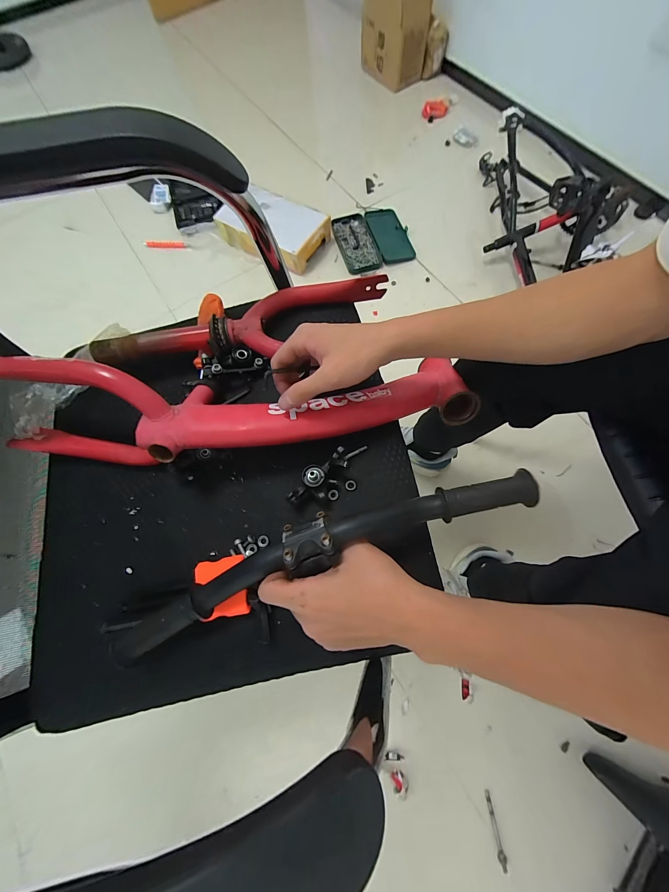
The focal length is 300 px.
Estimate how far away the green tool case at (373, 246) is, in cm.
106.4
